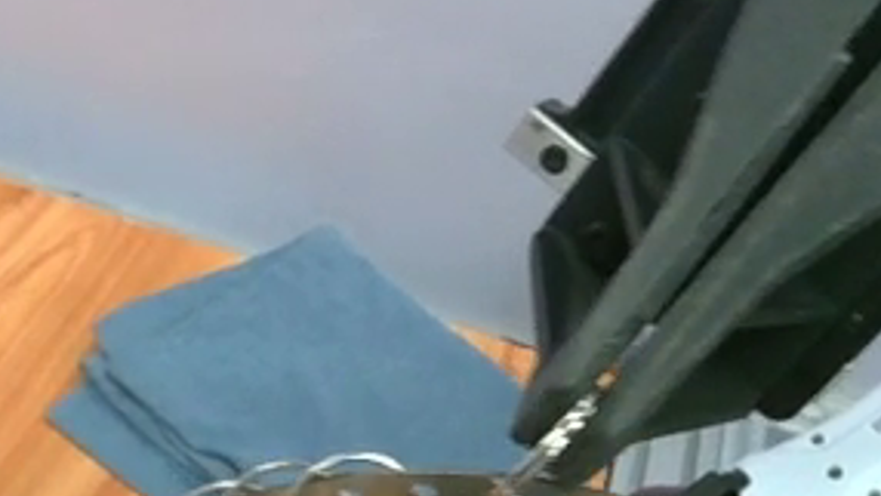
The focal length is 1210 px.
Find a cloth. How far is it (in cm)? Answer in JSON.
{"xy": [297, 355], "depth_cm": 71.3}
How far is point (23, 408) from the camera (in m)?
0.673
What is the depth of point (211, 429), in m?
0.659
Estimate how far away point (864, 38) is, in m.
0.183
